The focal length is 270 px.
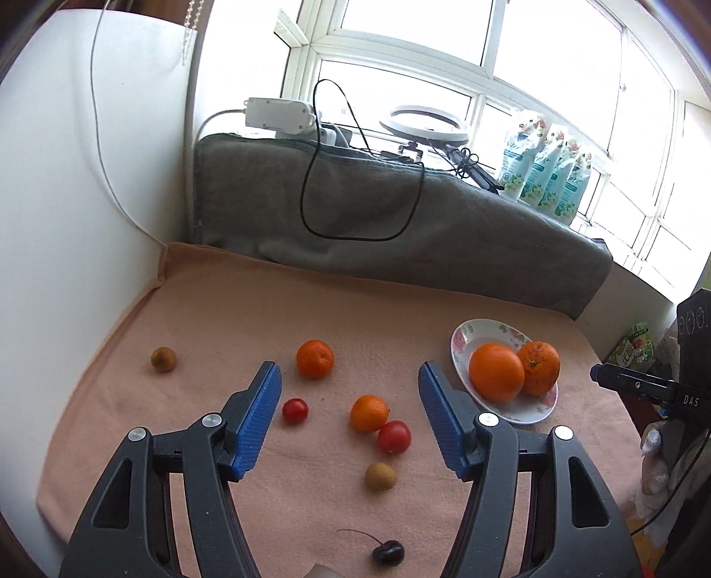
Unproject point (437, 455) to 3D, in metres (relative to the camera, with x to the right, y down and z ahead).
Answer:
(0.087, 0.160, 0.231)

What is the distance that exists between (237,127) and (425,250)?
1.181 feet

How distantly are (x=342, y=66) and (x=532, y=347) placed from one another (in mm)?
1158

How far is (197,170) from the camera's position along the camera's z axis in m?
0.339

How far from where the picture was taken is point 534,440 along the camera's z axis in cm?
6.5

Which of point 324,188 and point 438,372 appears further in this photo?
point 324,188

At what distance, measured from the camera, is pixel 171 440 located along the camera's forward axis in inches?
2.54

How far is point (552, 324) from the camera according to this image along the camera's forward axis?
0.453 metres

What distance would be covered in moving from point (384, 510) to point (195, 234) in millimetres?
443

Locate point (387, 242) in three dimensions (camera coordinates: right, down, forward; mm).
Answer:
(54, -78, 389)

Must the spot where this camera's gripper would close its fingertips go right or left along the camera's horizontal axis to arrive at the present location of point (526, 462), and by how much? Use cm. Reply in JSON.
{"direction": "right", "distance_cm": 5.4}

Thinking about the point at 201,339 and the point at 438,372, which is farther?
the point at 201,339

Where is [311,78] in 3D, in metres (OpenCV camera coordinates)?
(-0.153, -0.858, 0.820)

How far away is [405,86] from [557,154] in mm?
727

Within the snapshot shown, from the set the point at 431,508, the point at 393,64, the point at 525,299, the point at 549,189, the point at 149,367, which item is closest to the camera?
the point at 431,508

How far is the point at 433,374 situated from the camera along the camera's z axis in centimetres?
10.2

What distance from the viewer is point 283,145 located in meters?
0.340

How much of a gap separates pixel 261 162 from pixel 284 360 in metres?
0.271

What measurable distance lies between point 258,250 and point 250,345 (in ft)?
0.586

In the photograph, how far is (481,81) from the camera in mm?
766

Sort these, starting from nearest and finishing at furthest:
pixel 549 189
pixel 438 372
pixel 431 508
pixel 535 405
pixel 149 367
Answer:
pixel 438 372 < pixel 431 508 < pixel 149 367 < pixel 535 405 < pixel 549 189

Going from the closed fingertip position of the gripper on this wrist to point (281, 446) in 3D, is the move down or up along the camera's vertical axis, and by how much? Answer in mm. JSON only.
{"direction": "down", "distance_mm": 102}

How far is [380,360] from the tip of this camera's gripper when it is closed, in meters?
0.203

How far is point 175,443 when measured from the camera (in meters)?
0.064

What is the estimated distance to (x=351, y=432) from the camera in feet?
0.798

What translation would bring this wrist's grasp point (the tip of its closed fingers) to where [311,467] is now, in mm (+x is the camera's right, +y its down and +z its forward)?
(-34, 117, 76)

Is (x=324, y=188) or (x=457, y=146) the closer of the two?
(x=324, y=188)
